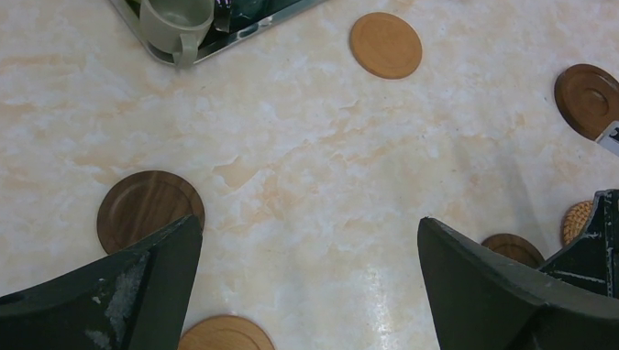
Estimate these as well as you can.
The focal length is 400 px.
**whether point (613,138) is farther from the viewer than point (340,18)
True or false?**
false

**which of point (613,78) and point (352,55) does the camera see from farther away**
point (613,78)

**From this vantage point, how far off is point (18,5)?**
39 cm

